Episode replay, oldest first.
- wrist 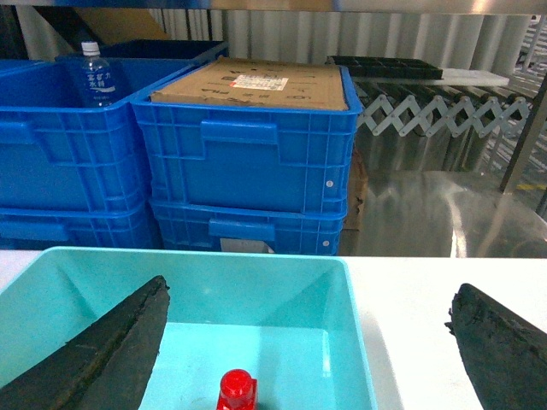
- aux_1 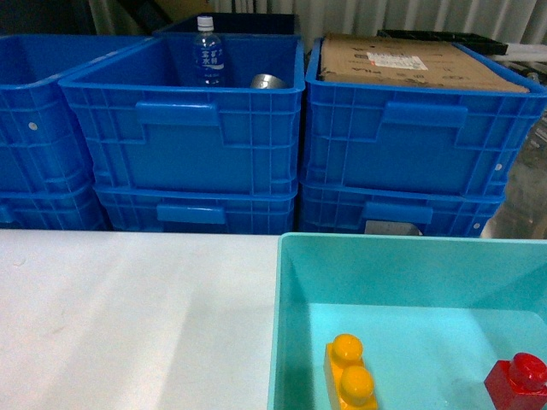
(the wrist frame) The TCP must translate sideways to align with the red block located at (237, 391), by 44 millimetres to the left.
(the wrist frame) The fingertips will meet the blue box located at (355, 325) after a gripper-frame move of 52 millimetres to the right, 150 millimetres down and 121 millimetres forward.
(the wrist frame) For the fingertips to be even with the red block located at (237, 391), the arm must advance 87 millimetres.
